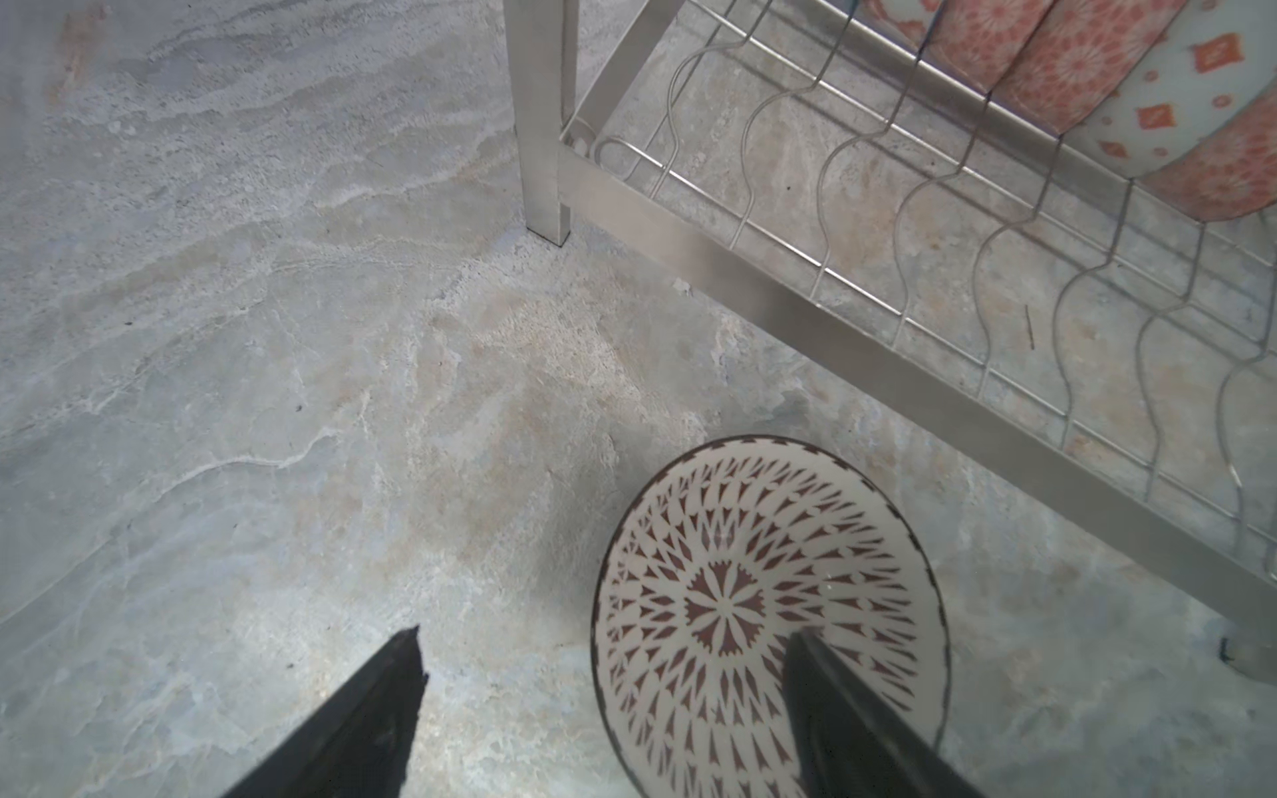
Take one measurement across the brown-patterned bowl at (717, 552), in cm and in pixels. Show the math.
Actual size ≈ 11.5 cm
Opposite edges: (592, 616), (945, 616)
Size in the image = 945 - 592 = 353 px
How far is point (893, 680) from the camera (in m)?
0.151
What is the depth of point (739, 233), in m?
0.231
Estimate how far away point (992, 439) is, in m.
0.160
